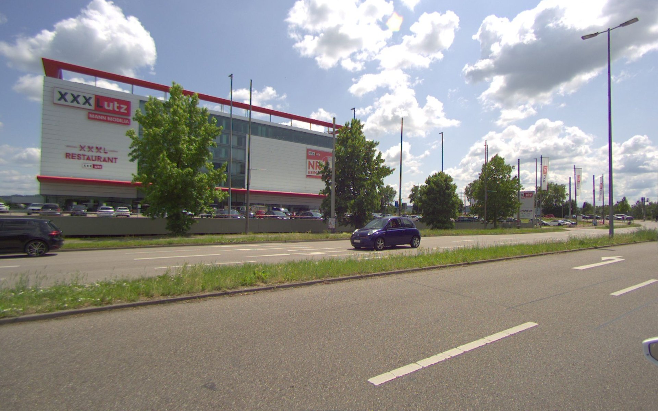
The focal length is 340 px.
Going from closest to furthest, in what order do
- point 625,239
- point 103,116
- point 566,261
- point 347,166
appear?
point 566,261 < point 625,239 < point 347,166 < point 103,116

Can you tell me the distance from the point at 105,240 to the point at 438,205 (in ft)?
107

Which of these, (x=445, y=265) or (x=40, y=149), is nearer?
(x=445, y=265)

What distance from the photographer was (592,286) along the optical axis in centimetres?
676

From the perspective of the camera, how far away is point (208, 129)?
22.3 metres

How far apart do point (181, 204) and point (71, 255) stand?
37.1ft

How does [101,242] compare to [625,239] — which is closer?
[101,242]

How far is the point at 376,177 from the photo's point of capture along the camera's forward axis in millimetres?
30014

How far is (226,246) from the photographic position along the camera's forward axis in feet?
51.5

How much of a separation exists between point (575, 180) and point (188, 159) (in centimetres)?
6980

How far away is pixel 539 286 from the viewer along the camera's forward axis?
675cm

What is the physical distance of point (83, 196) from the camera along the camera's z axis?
6673cm

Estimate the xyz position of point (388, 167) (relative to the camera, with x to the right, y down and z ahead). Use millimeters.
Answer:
(5185, -3592, 30917)

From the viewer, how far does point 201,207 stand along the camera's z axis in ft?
78.2

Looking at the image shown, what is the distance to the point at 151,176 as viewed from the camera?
78.5ft

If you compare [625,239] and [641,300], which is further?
[625,239]

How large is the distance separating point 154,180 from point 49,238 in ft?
36.2

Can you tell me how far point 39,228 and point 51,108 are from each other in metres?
68.6

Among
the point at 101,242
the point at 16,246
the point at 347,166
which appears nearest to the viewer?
the point at 16,246

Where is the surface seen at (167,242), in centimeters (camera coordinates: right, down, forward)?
(-849, 172, 1742)

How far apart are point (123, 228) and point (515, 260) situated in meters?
26.4

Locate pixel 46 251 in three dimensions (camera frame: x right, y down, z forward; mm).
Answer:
(-10996, 1608, 13004)

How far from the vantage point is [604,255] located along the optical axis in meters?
11.8
